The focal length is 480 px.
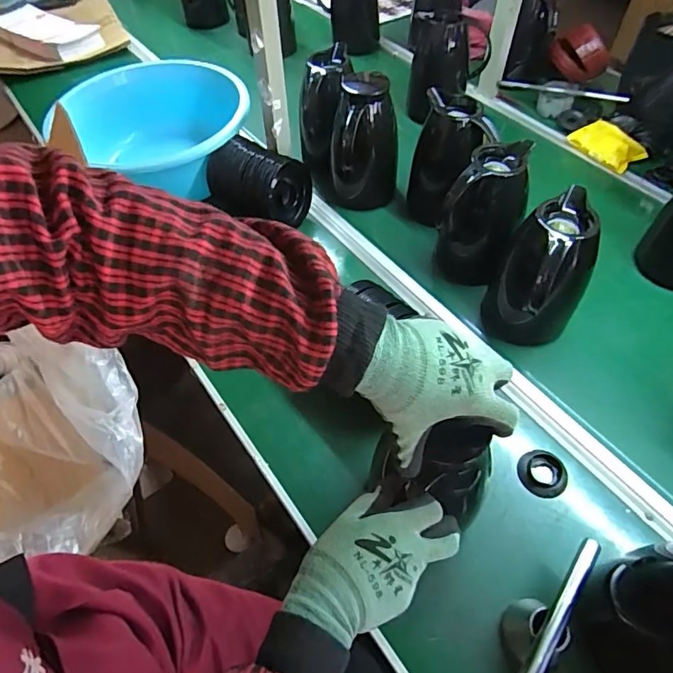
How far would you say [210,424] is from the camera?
151.3cm

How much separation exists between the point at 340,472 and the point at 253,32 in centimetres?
68.0

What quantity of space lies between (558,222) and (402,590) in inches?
18.83

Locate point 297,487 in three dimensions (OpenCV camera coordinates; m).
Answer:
(-0.054, 0.206, 0.651)

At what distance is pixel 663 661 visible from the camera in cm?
40.4

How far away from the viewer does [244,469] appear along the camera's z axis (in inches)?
57.46

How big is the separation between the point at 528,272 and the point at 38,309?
63.5 cm

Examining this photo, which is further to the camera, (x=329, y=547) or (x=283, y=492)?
(x=283, y=492)

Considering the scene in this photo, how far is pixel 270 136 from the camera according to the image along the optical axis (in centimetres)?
88.6

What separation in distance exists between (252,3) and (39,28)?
43.18 inches

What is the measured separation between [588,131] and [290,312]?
0.87m

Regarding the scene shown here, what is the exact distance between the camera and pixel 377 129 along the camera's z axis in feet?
3.04

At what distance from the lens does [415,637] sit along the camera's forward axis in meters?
0.54

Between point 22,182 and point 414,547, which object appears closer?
point 22,182

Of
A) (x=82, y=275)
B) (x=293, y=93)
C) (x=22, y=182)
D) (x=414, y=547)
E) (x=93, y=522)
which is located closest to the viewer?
(x=22, y=182)

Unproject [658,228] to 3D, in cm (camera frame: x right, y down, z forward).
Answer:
(50.2, -16.8, 74.6)

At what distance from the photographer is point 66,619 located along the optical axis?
1.450 ft

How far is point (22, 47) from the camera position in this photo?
4.487 feet

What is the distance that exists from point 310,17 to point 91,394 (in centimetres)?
124.3

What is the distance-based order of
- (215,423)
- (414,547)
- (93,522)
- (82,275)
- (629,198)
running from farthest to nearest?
1. (215,423)
2. (629,198)
3. (93,522)
4. (414,547)
5. (82,275)

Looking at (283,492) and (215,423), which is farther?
(215,423)

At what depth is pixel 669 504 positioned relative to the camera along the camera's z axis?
56.1cm

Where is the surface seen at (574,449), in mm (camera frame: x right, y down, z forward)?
(306, 145, 616)
